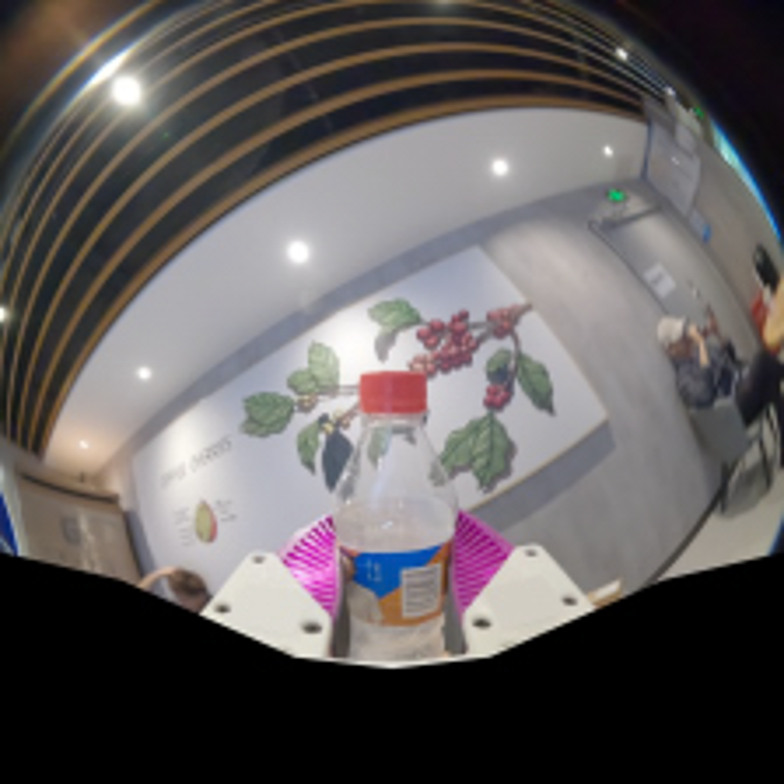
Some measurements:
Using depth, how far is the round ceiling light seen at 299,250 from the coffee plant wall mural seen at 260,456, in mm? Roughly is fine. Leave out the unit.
1140

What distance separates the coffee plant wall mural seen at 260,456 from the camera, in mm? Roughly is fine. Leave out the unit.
1507

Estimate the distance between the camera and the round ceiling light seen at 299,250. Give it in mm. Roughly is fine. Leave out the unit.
1503

